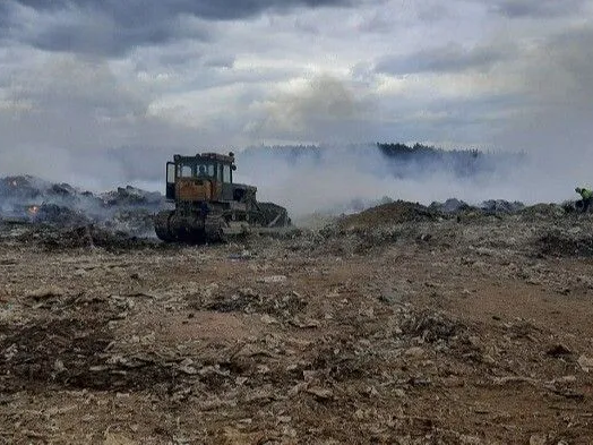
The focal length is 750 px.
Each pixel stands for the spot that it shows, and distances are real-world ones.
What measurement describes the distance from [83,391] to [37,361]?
101cm

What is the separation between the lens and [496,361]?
7457 millimetres

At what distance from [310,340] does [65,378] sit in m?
2.64

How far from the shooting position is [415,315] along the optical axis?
9.11 meters

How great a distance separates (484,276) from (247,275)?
4.01m

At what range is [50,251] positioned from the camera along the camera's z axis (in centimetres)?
1811

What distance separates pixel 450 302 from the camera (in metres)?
10.2

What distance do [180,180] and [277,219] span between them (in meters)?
6.08

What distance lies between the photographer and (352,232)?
23107 millimetres

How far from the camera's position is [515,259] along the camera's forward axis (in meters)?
15.4

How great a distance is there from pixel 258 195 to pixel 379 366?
38031 millimetres

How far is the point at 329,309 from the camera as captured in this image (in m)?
9.68

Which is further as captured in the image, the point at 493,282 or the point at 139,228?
the point at 139,228

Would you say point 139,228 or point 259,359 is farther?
point 139,228

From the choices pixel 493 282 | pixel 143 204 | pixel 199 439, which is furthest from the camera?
pixel 143 204

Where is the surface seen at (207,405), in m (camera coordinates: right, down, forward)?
(-0.75, 1.55, 6.35)

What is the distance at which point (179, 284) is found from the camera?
11.3 meters

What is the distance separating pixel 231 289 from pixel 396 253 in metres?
7.16

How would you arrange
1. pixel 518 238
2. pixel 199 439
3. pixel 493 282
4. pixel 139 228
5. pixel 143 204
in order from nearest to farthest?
pixel 199 439
pixel 493 282
pixel 518 238
pixel 139 228
pixel 143 204

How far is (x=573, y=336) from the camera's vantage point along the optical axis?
8547 millimetres

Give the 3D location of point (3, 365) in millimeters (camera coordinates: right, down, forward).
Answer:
(-2913, 1420, 7451)

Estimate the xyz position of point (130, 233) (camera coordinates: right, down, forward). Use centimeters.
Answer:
(-589, 40, 2660)

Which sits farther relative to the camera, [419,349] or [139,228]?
[139,228]
